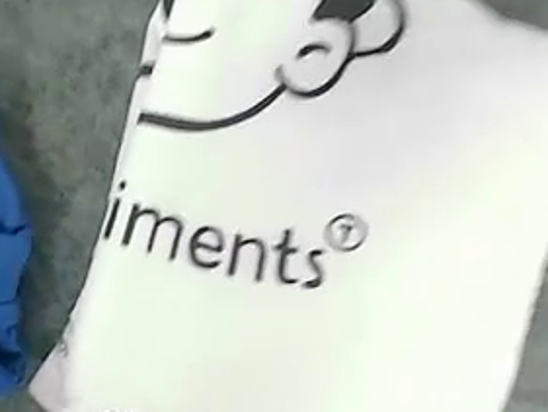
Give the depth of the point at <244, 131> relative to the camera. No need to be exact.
11 inches
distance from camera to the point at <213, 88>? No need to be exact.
10 inches
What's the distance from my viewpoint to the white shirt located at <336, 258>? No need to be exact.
11 inches
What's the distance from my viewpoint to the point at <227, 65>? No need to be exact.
10 inches
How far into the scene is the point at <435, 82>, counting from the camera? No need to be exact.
11 inches
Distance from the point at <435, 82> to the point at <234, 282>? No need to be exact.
4 inches
